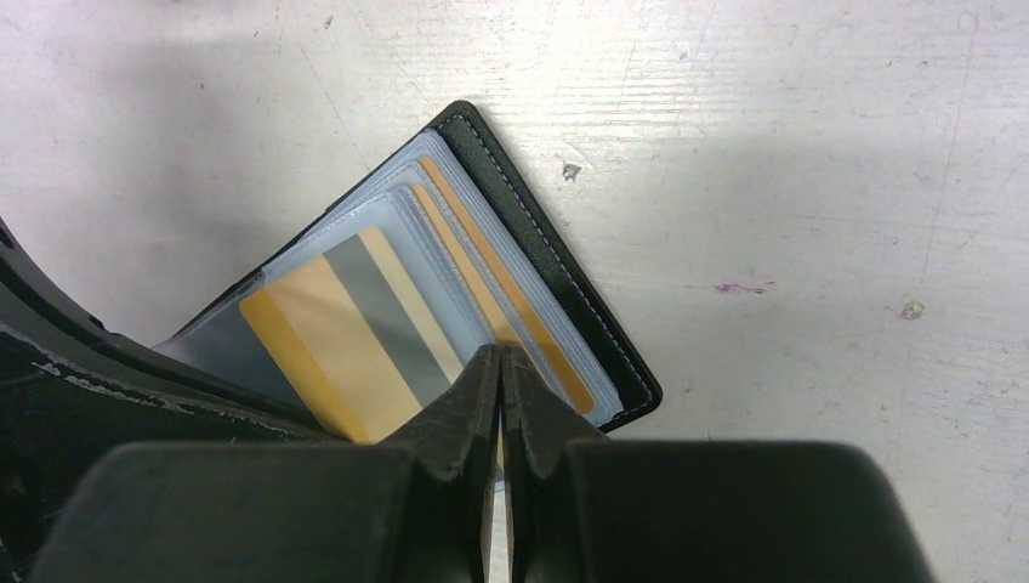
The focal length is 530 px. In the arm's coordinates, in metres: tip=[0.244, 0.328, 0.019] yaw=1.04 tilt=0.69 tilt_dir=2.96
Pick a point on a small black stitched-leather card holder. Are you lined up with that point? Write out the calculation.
Small black stitched-leather card holder: pixel (430, 272)
Going straight down, the gripper lands at: (513, 339)
Error right in the image ≈ -0.020 m
Error up in the image ≈ 0.023 m
Image right, in the arm's axes = (cos(yaw), sin(yaw)) = (cos(1.04), sin(1.04)) = (0.506, 0.862)
Image up, in the arm's axes = (-sin(yaw), cos(yaw)) = (-0.862, 0.506)
Move = error right × image right + error up × image up = -0.020 × (0.506, 0.862) + 0.023 × (-0.862, 0.506) = (-0.030, -0.006) m
New position = tip + move = (0.244, 0.328) + (-0.030, -0.006) = (0.214, 0.322) m
Length of the move = √((-0.030)² + (-0.006)²) = 0.031 m
Lined up (within 0.02 m)? 0.031 ≥ 0.02, so no
